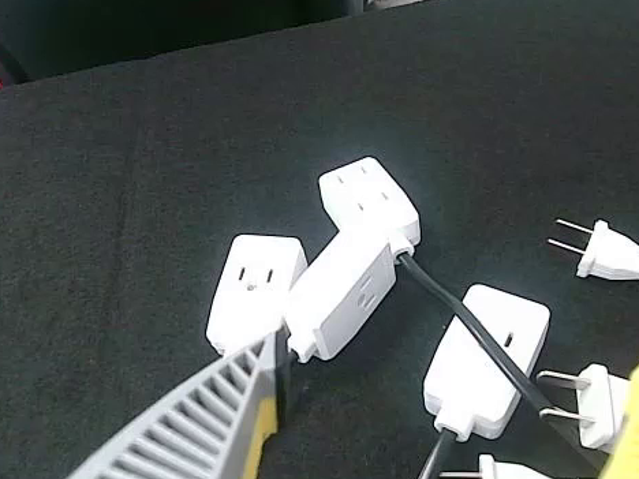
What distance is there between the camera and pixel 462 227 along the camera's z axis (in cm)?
28.3

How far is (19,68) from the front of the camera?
63.4 cm

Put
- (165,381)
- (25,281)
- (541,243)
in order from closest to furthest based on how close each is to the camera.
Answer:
(165,381), (541,243), (25,281)

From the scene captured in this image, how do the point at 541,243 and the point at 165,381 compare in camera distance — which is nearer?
the point at 165,381

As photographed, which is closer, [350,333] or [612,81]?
[350,333]

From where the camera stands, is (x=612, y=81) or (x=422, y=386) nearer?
(x=422, y=386)

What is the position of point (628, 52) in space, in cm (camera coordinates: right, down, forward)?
(17.6, -10.6, 35.6)

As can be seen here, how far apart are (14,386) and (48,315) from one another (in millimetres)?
36

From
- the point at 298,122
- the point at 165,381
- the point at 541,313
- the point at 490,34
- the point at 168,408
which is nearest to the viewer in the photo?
the point at 168,408

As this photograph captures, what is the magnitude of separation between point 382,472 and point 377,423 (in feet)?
0.058

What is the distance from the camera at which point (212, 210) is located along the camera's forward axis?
312 mm

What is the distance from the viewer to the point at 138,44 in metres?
0.620

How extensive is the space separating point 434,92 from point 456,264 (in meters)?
0.128

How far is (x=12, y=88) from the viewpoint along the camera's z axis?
0.416m

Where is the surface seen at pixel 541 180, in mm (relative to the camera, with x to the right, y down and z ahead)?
(106, -28, 297)

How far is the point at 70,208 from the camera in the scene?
0.328 m

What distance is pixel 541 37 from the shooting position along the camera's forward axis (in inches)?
14.78

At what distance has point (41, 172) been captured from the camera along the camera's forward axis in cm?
35.2

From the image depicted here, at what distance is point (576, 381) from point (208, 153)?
0.224 m

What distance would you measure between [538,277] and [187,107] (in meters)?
0.228

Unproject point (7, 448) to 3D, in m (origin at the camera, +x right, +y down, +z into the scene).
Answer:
(-0.119, 0.080, 0.237)

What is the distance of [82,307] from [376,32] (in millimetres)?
251

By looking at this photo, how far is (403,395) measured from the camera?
230 mm
